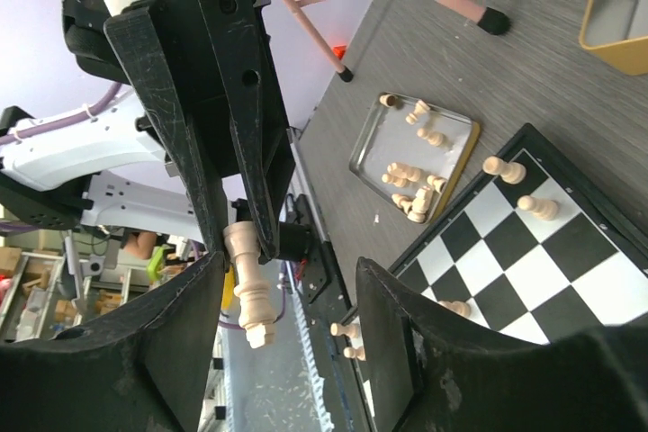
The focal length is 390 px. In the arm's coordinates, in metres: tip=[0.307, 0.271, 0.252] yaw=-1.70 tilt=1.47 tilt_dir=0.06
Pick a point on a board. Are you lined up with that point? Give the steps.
Board: at (559, 276)
Going straight down, the gripper lands at: (613, 325)
Offset right in the image ~ -0.012 m
Offset up in the image ~ 0.034 m
Image right, in the arm's axes = (cos(yaw), sin(yaw)) = (cos(-1.70), sin(-1.70)) = (-0.129, -0.992)
Image up, in the arm's axes = (-sin(yaw), cos(yaw)) = (0.992, -0.129)
Move = offset right * image right + offset up * image up = -0.012 * (-0.129, -0.992) + 0.034 * (0.992, -0.129) = (0.035, 0.008) m
New position = tip + move = (0.307, 0.271) + (0.035, 0.008) = (0.342, 0.279) m
Length of the move = sqrt(0.035**2 + 0.008**2) = 0.036 m
Lined up (within 0.02 m)? 0.036 >= 0.02, so no
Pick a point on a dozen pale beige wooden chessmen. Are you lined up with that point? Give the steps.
Dozen pale beige wooden chessmen: at (511, 171)
Going straight down, the gripper lands at: (613, 325)
Offset right in the image ~ -0.016 m
Offset up in the image ~ 0.118 m
Image right, in the arm's axes = (cos(yaw), sin(yaw)) = (cos(-1.70), sin(-1.70)) = (-0.129, -0.992)
Image up, in the arm's axes = (-sin(yaw), cos(yaw)) = (0.992, -0.129)
Move = offset right * image right + offset up * image up = -0.016 * (-0.129, -0.992) + 0.118 * (0.992, -0.129) = (0.119, 0.001) m
New position = tip + move = (0.307, 0.271) + (0.119, 0.001) = (0.426, 0.272) m
Length of the move = sqrt(0.119**2 + 0.001**2) = 0.119 m
Lined up (within 0.02 m)? 0.119 >= 0.02, so no
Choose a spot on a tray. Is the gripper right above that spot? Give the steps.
Tray: at (390, 143)
Going straight down, the gripper lands at: (613, 325)
Offset right in the image ~ -0.172 m
Offset up in the image ~ 0.264 m
Image right, in the arm's axes = (cos(yaw), sin(yaw)) = (cos(-1.70), sin(-1.70)) = (-0.129, -0.992)
Image up, in the arm's axes = (-sin(yaw), cos(yaw)) = (0.992, -0.129)
Move = offset right * image right + offset up * image up = -0.172 * (-0.129, -0.992) + 0.264 * (0.992, -0.129) = (0.284, 0.137) m
New position = tip + move = (0.307, 0.271) + (0.284, 0.137) = (0.591, 0.408) m
Length of the move = sqrt(0.284**2 + 0.137**2) = 0.315 m
Lined up (within 0.02 m)? 0.315 >= 0.02, so no
